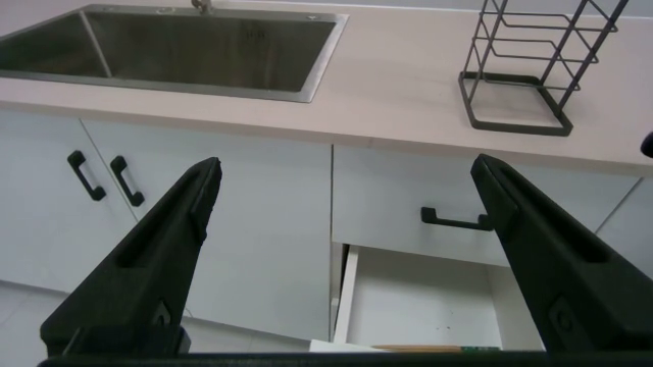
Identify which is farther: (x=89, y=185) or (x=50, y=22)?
(x=50, y=22)

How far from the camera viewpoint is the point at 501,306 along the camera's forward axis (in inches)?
24.81

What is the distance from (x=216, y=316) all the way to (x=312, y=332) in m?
0.25

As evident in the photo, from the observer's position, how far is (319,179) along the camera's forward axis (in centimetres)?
47.3

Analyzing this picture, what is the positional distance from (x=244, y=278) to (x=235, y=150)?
0.33 metres

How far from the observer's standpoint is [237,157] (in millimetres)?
471

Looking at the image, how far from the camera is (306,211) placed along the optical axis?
52.2 centimetres

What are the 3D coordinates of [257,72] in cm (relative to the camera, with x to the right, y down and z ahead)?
(-16.8, -28.7, 83.1)

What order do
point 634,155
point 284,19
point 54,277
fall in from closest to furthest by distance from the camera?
1. point 634,155
2. point 284,19
3. point 54,277

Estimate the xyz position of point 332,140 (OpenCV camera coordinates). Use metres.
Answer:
(0.009, -0.058, 0.405)

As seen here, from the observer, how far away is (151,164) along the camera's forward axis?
515mm

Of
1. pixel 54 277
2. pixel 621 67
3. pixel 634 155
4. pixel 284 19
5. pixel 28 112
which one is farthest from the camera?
pixel 54 277

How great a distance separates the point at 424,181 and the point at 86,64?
891mm

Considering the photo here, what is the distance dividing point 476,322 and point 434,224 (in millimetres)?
278

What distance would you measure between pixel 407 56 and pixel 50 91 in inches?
22.11

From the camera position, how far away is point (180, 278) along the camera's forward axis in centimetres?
9.3

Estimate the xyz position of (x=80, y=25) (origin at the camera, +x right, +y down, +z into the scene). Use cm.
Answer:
(-60.5, -40.0, 81.9)

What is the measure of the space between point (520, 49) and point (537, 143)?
13.28 inches

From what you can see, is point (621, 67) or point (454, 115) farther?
point (621, 67)

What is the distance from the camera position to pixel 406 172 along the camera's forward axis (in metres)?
0.44

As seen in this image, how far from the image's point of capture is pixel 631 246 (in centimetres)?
46.3

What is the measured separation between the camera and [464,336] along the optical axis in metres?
0.62

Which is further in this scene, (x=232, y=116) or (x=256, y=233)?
(x=256, y=233)
